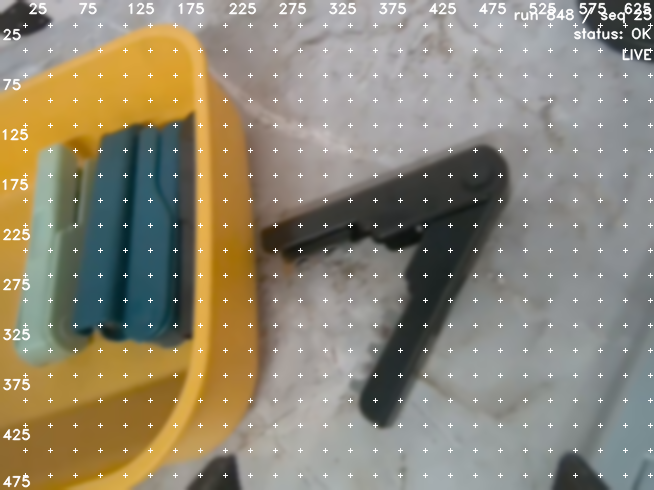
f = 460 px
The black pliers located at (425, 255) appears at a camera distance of 23 centimetres.
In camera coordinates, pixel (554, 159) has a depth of 24 centimetres.
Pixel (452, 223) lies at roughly 23 centimetres from the camera.
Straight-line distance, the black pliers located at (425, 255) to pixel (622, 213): 10 centimetres.
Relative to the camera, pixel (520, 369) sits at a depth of 22 centimetres.
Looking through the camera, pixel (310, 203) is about 30 centimetres away.
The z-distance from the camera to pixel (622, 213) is 22 centimetres.
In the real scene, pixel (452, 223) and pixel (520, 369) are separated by 7 centimetres, point to point.
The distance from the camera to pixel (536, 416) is 21 centimetres.
